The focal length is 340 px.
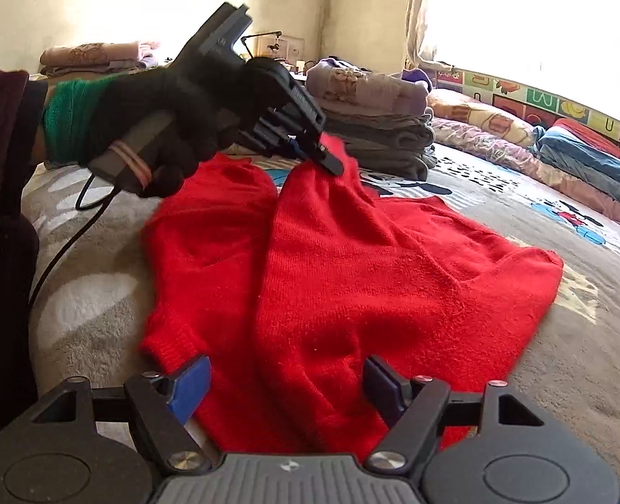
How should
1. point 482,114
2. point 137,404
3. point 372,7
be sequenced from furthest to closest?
1. point 372,7
2. point 482,114
3. point 137,404

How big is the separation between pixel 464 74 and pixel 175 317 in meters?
1.853

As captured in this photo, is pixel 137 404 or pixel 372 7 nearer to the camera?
pixel 137 404

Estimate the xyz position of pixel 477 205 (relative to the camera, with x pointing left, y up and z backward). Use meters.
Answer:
(-0.255, 0.074, -0.477)

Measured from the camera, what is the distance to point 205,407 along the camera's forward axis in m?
0.133

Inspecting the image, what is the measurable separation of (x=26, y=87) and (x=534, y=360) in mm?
401

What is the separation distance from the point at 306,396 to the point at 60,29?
1.905 m

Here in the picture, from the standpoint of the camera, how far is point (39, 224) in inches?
11.18

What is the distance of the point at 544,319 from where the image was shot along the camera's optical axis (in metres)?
0.228

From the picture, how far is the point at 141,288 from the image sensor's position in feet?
0.690

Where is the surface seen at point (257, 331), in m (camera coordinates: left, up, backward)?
(0.026, -0.038, -0.162)

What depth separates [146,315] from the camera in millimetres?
188

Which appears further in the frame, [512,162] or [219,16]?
[512,162]

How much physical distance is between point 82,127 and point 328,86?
43.1cm

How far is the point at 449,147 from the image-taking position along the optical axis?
1.250 metres

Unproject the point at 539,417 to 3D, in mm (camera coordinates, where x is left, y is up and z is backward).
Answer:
(-57, -38, -62)

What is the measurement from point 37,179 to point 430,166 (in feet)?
2.256

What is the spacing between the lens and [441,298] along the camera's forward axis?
197mm

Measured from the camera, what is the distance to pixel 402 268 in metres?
0.218

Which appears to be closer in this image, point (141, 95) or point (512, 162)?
point (141, 95)

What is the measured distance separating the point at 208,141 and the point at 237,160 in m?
0.279

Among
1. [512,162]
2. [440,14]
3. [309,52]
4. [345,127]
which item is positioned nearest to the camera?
[345,127]

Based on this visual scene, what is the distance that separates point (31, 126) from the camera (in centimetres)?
17.6
